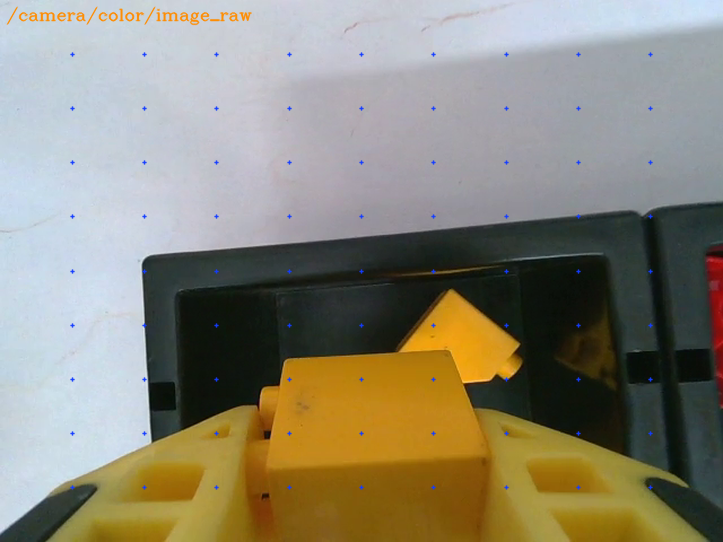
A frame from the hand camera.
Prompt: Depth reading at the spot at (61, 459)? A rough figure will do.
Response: 20 cm

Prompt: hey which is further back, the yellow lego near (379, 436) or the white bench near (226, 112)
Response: the white bench

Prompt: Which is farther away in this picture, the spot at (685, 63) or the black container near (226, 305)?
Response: the spot at (685, 63)

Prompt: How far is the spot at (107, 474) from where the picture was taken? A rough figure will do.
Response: 7 cm

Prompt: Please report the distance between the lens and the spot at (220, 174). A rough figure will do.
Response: 19 cm

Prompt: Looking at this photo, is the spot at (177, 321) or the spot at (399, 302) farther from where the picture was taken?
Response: the spot at (399, 302)

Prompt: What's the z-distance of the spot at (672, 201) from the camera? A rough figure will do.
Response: 17 cm

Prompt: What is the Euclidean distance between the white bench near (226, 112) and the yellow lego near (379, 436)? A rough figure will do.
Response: 16 cm

